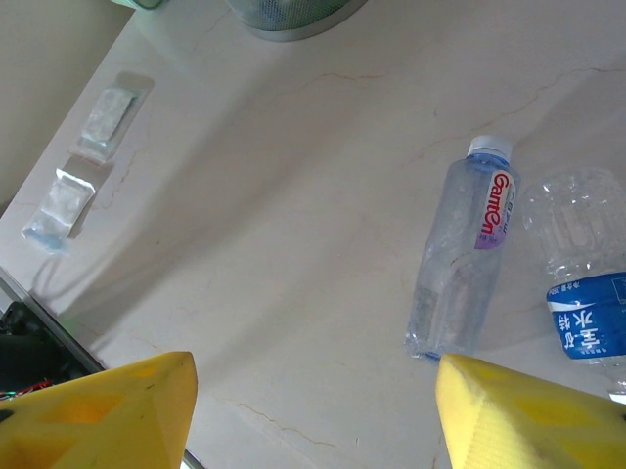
Query: Would a move to the left bring the gripper in line with the Ganten bottle seen at (460, 270)?
Result: No
Query: Would a move to the left bring the gripper in line with the blue-label bottle seen at (582, 264)?
Result: No
Query: What's the approach distance from the fingertips to the blue-label bottle seen at (582, 264)? Answer in a sentence.
Result: The blue-label bottle seen at (582, 264) is 139 mm ahead.
Query: Estimate how far from the lens the Ganten bottle seen at (460, 270) is. Answer in a sentence.
Result: The depth is 273 mm.
